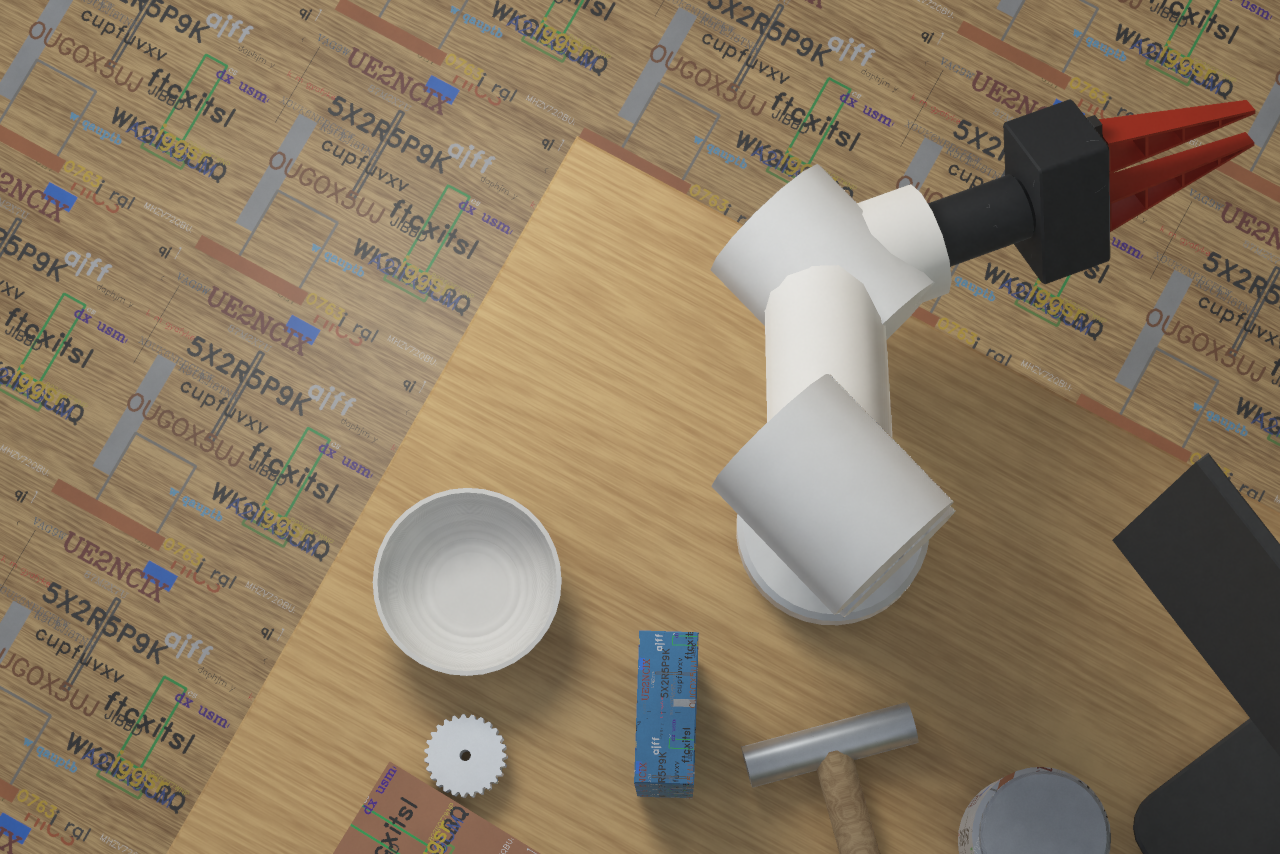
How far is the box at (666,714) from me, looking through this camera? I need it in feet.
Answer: Roughly 6.1 ft
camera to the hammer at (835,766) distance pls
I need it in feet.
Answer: Roughly 6.5 ft
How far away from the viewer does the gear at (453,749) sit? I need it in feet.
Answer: Roughly 6.6 ft
